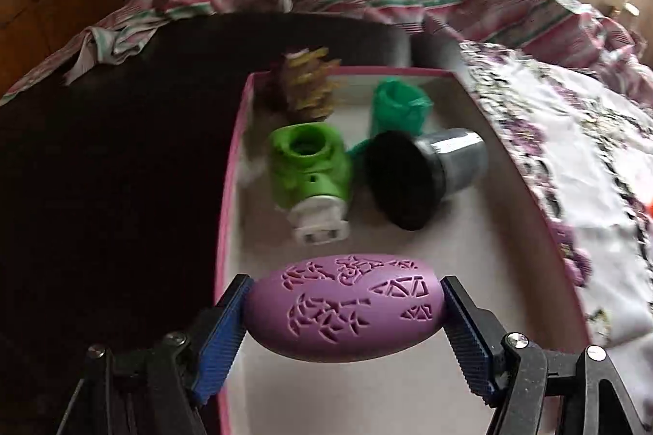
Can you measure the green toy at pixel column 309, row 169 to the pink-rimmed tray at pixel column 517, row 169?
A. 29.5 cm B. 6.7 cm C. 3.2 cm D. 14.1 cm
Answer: D
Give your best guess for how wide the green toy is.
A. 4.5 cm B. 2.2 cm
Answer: A
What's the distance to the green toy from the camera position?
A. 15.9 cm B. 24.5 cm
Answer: A
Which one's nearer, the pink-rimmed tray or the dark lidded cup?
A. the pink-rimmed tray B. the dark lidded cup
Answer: B
